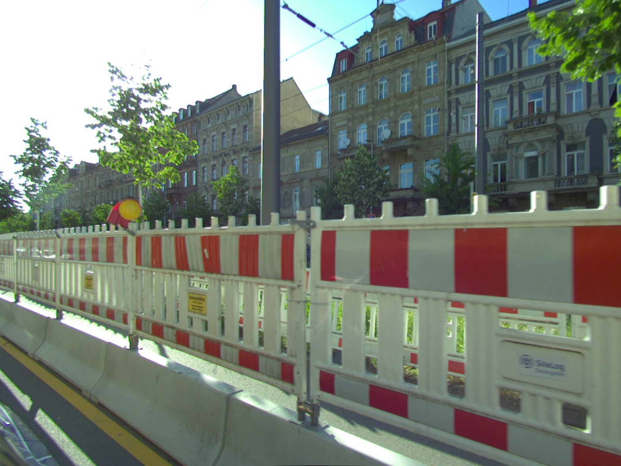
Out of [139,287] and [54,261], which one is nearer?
[54,261]

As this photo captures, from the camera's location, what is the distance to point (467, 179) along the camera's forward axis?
2408cm

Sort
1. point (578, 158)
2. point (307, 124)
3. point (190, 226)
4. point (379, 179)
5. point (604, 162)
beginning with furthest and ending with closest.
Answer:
point (190, 226) → point (578, 158) → point (604, 162) → point (379, 179) → point (307, 124)

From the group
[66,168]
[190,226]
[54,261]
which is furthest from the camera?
[190,226]

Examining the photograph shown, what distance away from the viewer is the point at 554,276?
10.9 metres

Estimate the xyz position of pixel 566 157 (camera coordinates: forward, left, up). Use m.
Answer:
(24.26, -16.34, 4.69)

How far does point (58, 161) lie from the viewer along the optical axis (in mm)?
17439

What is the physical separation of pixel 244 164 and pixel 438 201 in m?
29.3

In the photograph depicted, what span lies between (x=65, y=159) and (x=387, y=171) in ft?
46.1

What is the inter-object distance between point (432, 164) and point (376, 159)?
50.2ft

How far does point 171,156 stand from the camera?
1008 cm

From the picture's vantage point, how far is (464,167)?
79.1ft

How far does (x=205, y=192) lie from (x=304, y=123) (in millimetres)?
52591

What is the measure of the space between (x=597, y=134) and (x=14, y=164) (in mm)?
30372

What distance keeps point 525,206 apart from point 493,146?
4735mm

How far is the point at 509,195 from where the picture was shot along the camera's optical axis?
82.5 ft

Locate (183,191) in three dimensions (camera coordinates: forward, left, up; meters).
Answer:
(56.98, 18.53, 5.86)

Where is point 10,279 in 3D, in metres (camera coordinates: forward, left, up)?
(6.62, 5.01, -0.75)

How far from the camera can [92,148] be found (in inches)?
363

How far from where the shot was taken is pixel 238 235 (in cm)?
239

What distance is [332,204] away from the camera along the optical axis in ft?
6.54

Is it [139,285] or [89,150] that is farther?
[89,150]

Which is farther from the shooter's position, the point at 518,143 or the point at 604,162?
the point at 518,143
